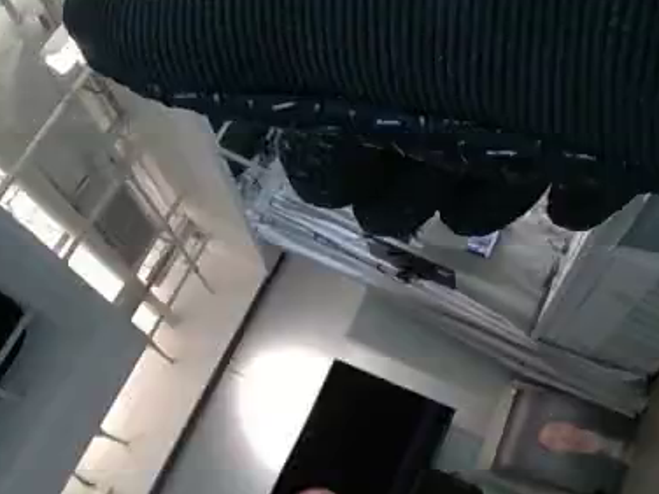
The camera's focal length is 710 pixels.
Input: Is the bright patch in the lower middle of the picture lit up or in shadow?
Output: It is brightly lit up.
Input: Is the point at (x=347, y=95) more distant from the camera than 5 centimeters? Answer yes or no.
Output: Yes
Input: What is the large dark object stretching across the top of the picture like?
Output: Black, ribbed and scalloped along its lower edge
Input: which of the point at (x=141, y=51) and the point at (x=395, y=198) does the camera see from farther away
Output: point at (x=395, y=198)
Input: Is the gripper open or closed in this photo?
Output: It can't be clearly told from this photo whether the gripper is open or closed.
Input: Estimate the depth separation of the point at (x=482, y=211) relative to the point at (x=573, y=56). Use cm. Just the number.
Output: 6.0
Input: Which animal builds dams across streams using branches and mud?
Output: A beaver
